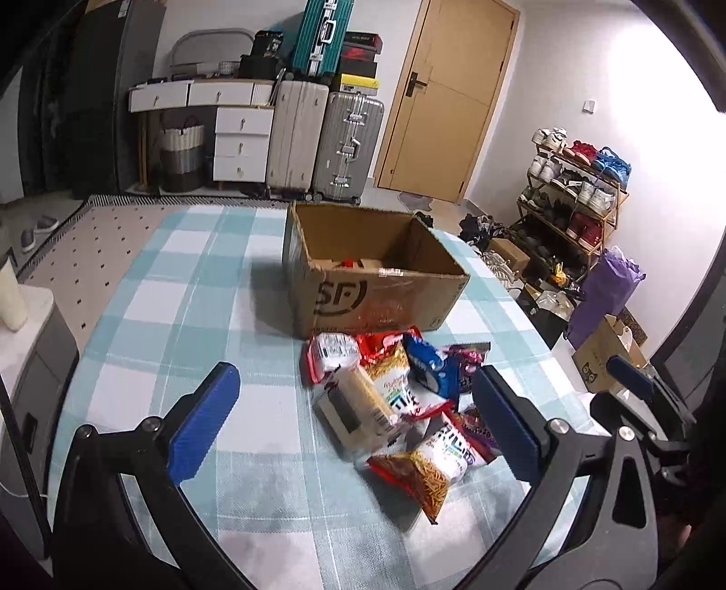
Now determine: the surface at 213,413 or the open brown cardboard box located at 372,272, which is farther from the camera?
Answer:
open brown cardboard box located at 372,272
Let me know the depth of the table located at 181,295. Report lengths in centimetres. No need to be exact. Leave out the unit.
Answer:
39
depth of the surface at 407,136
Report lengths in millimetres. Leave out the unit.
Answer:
2577
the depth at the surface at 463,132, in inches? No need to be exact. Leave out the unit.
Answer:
104
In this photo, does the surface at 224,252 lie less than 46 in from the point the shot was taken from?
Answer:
yep
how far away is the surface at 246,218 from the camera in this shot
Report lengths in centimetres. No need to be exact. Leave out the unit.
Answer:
62
